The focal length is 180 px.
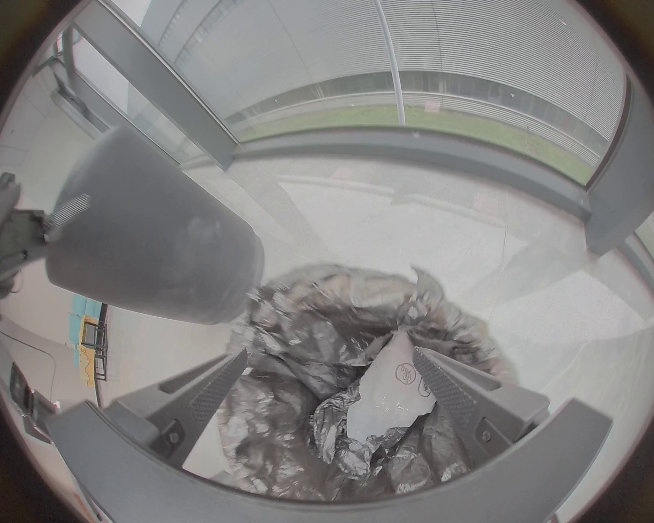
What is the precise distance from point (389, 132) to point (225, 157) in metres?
0.81

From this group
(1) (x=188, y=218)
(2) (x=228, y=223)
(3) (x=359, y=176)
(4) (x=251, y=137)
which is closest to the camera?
(1) (x=188, y=218)

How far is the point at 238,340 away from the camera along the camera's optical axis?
0.11 metres

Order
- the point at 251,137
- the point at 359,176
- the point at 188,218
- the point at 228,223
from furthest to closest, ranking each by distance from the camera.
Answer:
the point at 251,137 > the point at 359,176 > the point at 228,223 > the point at 188,218

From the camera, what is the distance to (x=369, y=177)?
0.44 metres

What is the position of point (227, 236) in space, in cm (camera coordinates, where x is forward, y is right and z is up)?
(31.9, -19.5, 5.1)

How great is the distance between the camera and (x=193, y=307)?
299 millimetres

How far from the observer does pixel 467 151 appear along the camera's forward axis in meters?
0.31

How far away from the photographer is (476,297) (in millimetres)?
261

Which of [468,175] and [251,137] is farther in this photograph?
[251,137]

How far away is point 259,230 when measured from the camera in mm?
523

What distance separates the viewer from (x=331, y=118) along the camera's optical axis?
0.47 meters

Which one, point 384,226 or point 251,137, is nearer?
point 384,226

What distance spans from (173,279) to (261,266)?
0.708 ft

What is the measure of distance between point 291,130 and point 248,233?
48.8 cm

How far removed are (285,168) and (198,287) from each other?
51.3 cm

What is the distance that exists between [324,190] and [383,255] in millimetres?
260

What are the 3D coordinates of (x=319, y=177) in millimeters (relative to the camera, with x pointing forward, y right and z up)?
(510, -22, 261)

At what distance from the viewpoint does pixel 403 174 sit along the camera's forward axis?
40.5cm

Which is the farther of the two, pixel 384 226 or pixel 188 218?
pixel 384 226

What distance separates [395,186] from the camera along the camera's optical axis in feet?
1.32

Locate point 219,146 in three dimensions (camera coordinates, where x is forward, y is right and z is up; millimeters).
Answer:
(706, -537, 584)

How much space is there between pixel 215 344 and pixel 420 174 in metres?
0.72
